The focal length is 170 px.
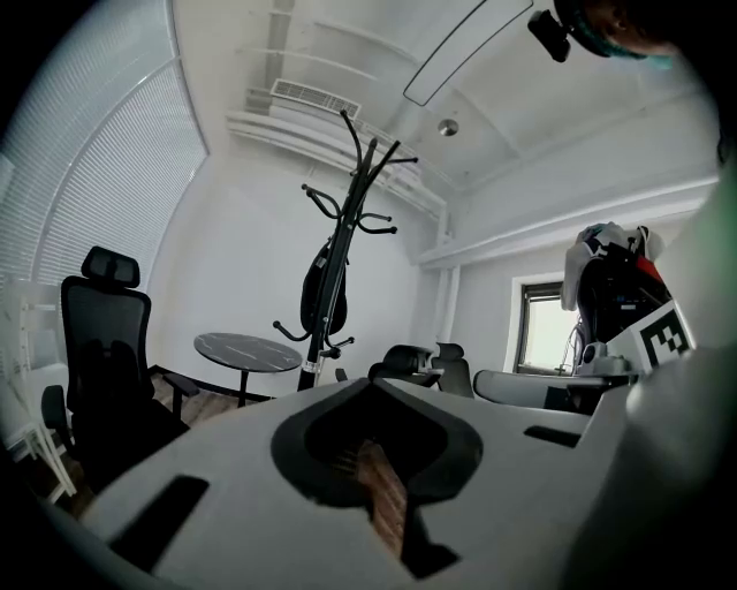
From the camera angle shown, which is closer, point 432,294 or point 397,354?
point 397,354

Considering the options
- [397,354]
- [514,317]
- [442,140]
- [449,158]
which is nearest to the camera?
[397,354]

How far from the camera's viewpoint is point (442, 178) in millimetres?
2015

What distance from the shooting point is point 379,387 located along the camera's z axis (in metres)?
0.100

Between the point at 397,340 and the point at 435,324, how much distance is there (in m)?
0.514

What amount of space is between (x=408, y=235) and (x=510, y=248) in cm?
132.4

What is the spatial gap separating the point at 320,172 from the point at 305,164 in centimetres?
22.2

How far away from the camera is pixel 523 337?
143.5 centimetres

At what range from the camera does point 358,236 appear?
2.039m

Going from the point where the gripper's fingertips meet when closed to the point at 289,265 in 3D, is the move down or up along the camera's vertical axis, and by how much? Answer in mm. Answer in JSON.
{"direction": "up", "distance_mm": 340}

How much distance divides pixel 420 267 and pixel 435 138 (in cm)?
171.6

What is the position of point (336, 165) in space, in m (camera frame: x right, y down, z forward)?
(-0.370, -1.491, 1.736)

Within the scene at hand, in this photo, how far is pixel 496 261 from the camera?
65.86 inches

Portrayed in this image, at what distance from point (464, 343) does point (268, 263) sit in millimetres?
2259

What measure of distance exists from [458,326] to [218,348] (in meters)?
2.250

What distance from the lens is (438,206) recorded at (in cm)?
212.6

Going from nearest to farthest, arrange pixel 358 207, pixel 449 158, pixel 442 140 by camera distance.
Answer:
pixel 358 207 < pixel 442 140 < pixel 449 158

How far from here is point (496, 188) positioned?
168.3 cm

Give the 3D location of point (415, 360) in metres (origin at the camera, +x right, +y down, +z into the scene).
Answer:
(0.268, 0.386, 0.949)

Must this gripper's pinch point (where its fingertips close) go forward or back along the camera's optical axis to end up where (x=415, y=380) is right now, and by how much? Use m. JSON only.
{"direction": "forward", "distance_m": 0.830}

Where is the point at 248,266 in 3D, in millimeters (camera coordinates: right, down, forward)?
(-1196, -265, 1515)

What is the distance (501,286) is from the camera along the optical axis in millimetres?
1574

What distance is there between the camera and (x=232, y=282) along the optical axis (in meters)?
1.438

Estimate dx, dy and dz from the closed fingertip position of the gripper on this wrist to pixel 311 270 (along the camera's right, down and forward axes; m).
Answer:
(-0.176, -0.122, 0.385)

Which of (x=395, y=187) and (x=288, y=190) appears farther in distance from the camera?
(x=395, y=187)

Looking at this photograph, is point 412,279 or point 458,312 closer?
point 458,312

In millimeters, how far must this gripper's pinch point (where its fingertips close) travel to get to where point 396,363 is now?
934
